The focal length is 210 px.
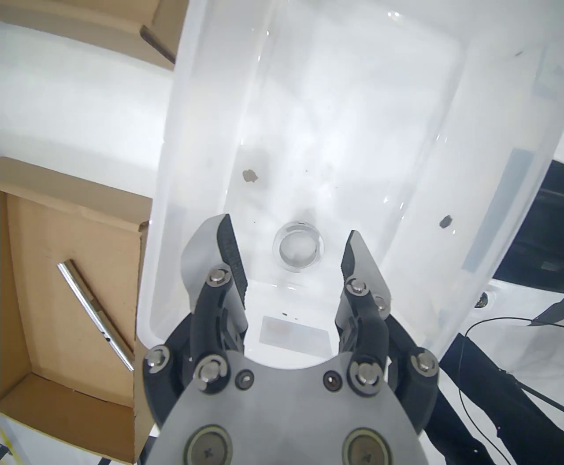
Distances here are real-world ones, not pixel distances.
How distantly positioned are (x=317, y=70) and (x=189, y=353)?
21.5 cm

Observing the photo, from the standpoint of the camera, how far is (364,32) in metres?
0.164

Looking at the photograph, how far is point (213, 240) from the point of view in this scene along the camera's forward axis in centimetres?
10.4

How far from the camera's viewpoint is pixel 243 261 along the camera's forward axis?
22.0cm

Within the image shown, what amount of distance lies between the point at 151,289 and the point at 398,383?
5.71 inches

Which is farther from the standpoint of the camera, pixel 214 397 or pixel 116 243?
pixel 116 243

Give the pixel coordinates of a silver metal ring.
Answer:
[276, 252]

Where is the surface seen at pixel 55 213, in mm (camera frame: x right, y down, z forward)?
(-234, -20, 209)

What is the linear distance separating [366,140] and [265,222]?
11.9 cm

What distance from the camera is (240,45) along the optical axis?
0.159 metres

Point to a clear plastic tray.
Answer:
(177, 132)

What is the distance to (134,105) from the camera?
181 mm

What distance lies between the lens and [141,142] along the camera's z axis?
189 mm

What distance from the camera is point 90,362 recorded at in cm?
26.3

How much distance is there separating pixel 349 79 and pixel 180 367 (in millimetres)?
226

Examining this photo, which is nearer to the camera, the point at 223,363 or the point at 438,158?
the point at 223,363

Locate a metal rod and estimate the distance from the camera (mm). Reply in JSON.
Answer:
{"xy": [94, 314], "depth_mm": 227}

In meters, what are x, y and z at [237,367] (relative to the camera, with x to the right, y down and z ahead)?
(-0.012, 0.040, 0.062)

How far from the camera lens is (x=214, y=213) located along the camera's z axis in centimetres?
20.7

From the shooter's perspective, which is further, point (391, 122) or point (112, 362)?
point (112, 362)
